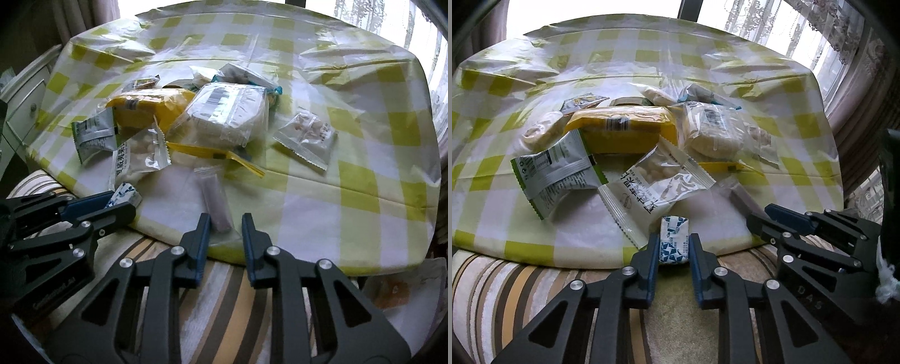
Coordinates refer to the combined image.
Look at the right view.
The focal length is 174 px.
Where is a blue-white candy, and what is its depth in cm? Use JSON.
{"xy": [674, 238], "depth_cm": 11.8}
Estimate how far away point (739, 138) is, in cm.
16.4
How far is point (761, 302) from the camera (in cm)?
5.8
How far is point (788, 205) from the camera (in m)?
0.18
